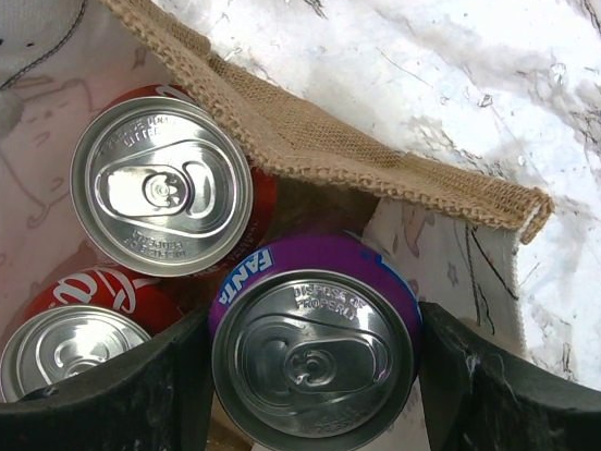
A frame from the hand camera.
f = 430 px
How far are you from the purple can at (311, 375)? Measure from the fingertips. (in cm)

approx. 3.7cm

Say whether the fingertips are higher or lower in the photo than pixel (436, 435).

higher

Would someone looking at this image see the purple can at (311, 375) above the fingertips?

no

